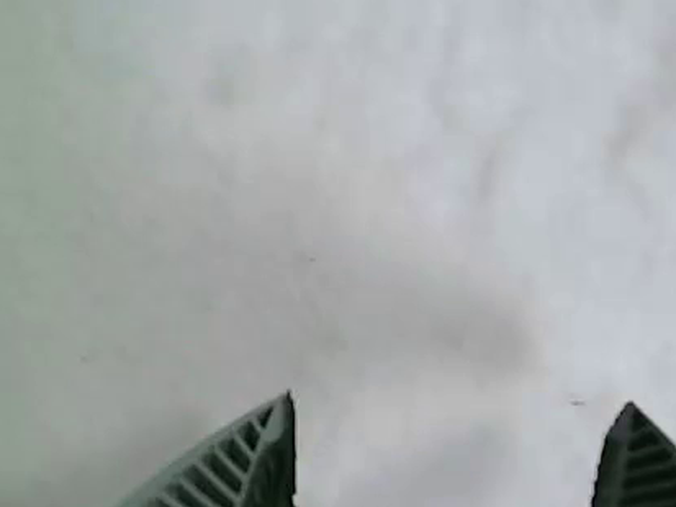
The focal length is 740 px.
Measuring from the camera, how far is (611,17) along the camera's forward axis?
0.453ft

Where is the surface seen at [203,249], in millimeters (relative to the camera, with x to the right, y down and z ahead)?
(-27, -1, 149)

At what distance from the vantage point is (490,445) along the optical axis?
0.468 ft

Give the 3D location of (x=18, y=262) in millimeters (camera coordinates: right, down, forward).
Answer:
(-66, 2, 154)

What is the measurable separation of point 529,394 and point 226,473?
65mm

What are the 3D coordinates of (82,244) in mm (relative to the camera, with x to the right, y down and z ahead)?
(-52, -2, 152)

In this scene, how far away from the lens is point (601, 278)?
139 mm

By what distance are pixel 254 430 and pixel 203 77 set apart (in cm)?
7.2

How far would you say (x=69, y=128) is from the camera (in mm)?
152

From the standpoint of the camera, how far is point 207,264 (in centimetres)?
14.9

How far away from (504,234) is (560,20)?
1.59 inches

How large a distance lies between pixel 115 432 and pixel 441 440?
0.220 feet

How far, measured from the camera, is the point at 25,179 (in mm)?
153

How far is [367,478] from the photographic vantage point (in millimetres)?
146

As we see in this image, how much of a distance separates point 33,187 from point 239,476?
0.274ft

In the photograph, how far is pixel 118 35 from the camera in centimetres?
15.0

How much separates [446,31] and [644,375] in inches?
2.94

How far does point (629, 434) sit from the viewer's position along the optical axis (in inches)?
4.28
